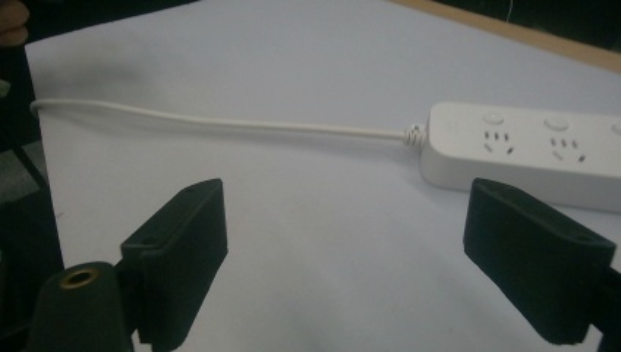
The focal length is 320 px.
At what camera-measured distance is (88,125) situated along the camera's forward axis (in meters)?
0.31

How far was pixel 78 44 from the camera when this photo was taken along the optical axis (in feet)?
1.51

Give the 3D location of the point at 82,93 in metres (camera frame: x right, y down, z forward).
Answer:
(-0.258, -0.094, 0.358)

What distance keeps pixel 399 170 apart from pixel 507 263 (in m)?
0.17

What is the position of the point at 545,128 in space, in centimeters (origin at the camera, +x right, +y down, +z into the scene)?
(16.7, -3.4, 22.4)

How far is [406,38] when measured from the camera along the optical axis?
0.42 m

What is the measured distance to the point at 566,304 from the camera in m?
0.07

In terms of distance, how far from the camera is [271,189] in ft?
0.79

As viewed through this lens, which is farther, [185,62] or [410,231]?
[185,62]

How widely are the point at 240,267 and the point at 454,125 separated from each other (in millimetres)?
178

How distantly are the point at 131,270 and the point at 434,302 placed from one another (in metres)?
0.16

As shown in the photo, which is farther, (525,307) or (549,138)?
(549,138)

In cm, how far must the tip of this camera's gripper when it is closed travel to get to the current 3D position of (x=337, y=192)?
12.2

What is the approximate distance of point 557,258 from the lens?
0.225 ft

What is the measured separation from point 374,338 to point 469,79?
28.7 centimetres

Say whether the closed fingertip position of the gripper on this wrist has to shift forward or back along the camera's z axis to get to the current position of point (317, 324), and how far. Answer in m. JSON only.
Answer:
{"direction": "forward", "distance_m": 0.056}

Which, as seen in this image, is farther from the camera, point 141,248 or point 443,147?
point 443,147

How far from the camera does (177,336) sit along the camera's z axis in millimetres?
68

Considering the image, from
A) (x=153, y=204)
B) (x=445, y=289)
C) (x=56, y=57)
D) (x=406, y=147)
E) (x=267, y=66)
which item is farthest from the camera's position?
(x=56, y=57)

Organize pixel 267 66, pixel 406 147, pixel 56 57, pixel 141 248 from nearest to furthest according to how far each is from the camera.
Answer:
pixel 141 248, pixel 406 147, pixel 267 66, pixel 56 57

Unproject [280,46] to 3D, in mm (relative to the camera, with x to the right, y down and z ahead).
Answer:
(-39, -171, 421)

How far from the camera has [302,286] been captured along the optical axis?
0.605 ft

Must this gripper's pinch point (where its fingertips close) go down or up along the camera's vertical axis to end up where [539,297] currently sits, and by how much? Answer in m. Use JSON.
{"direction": "down", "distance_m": 0.022}

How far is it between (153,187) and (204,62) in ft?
0.70

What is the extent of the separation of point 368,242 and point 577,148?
5.97 inches

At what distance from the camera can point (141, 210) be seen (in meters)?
0.23

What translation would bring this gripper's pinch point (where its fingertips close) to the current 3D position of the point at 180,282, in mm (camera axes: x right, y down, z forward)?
(-37, 16, -44)
